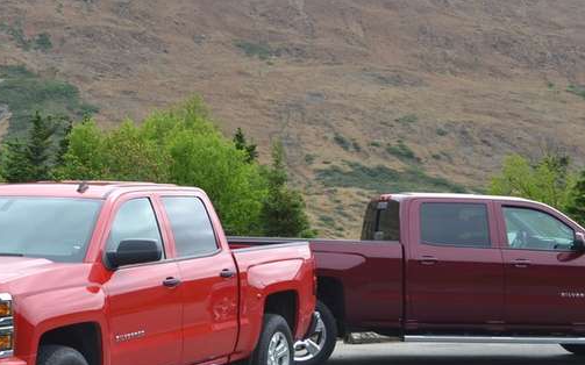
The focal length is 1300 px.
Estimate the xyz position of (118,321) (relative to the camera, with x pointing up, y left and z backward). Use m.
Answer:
(-0.96, 1.21, -8.95)

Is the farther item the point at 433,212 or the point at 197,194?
the point at 433,212

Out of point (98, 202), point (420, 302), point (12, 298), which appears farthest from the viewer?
point (420, 302)

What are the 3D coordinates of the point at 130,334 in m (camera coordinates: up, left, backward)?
(-1.07, 1.14, -9.11)

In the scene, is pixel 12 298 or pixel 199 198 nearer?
pixel 12 298

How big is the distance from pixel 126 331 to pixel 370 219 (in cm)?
717

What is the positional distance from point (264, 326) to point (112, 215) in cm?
257

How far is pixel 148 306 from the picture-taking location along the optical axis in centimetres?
934

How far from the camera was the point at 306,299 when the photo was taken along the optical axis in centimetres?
1229

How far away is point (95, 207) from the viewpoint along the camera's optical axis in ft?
30.7

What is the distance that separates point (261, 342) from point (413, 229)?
13.0 feet

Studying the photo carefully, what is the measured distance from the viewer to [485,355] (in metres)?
16.8

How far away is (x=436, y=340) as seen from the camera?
1457 cm

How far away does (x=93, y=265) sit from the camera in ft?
28.9

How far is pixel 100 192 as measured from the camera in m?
9.54

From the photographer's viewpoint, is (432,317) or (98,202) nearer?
(98,202)

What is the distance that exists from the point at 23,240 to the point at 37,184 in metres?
0.88

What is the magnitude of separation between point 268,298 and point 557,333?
460cm

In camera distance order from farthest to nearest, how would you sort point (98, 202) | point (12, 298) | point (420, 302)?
point (420, 302) → point (98, 202) → point (12, 298)

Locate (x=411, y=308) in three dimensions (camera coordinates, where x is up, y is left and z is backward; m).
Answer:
(-1.41, -1.32, -14.60)

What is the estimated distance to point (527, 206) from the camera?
593 inches

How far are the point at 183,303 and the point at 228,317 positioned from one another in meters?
0.86

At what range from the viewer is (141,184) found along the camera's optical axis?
10.6 metres
